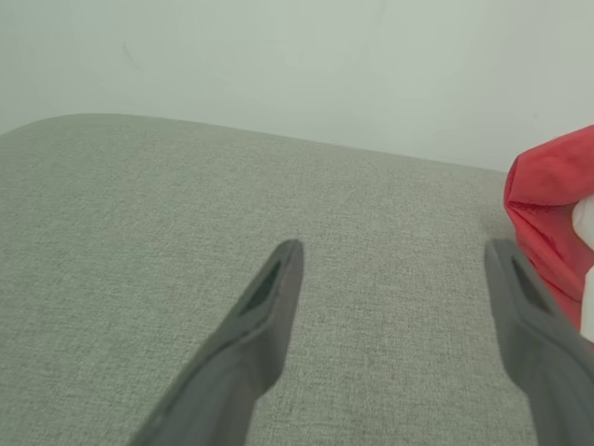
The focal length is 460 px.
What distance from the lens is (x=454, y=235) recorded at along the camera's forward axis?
332mm

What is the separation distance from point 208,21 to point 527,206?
497 mm

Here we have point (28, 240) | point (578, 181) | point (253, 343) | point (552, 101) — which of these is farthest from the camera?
point (552, 101)

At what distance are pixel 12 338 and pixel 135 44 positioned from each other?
1.680 ft

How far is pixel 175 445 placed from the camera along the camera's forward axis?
66 millimetres

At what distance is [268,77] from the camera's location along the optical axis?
64.5 cm

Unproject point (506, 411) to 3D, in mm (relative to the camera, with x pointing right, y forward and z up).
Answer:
(105, 208, -96)

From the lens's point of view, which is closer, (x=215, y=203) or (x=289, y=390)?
(x=289, y=390)

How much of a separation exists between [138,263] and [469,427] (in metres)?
0.211

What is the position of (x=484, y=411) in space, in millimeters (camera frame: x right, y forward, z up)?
(93, 208, -95)

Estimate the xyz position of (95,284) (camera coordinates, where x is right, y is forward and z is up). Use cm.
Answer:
(-11.1, 27.7, -3.5)

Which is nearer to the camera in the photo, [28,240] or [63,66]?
[28,240]

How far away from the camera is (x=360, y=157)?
18.18 inches

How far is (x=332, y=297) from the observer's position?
0.270 m

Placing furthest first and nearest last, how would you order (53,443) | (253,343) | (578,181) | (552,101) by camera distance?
(552,101) > (578,181) > (53,443) > (253,343)

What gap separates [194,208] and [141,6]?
41.1 cm

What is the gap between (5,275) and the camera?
0.935ft

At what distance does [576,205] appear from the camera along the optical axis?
0.263 m

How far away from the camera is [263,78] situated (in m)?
0.647

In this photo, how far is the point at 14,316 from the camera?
0.849 feet

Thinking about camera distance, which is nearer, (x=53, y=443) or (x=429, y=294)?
(x=53, y=443)

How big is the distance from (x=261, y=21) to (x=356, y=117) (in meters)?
0.174

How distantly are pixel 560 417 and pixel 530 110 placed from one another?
0.638 metres
